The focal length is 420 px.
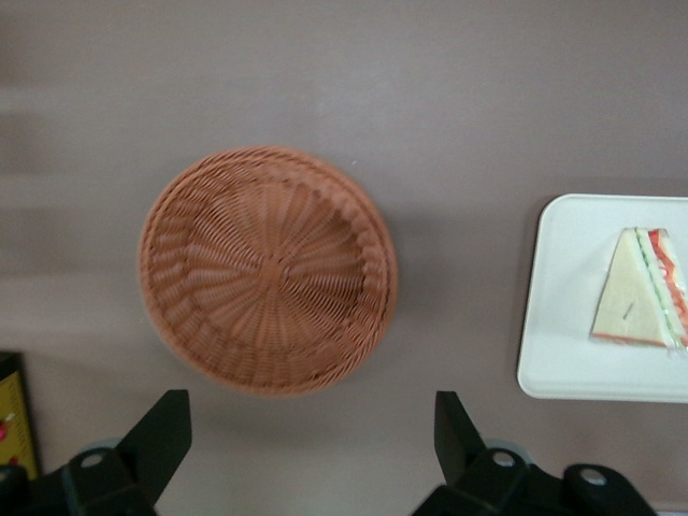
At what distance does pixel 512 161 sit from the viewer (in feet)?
1.578

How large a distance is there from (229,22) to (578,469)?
50.7cm

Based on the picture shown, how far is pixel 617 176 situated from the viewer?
48.2cm

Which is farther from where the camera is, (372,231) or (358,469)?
(358,469)

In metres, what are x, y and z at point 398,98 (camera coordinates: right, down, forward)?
(0.058, -0.186, 0.467)

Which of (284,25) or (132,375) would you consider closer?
(284,25)

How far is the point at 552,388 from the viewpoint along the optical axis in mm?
547

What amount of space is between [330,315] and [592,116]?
0.379m

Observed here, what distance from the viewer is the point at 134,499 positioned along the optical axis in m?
0.084

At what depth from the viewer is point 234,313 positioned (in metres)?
0.524

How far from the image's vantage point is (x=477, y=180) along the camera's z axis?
1.599ft

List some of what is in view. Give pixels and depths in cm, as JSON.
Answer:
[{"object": "cream-white tray", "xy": [564, 323], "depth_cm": 52.5}, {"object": "sandwich", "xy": [640, 303], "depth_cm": 51.5}, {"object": "reddish-brown woven basket", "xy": [269, 269], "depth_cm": 50.9}]

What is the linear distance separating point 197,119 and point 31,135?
7.90 inches

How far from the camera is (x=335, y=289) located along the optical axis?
510 mm

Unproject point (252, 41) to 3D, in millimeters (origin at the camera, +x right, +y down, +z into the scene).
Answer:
(-104, -245, 457)

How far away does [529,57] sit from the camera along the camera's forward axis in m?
0.453

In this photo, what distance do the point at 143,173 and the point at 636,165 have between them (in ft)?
1.898

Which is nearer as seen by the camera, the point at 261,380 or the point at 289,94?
the point at 289,94
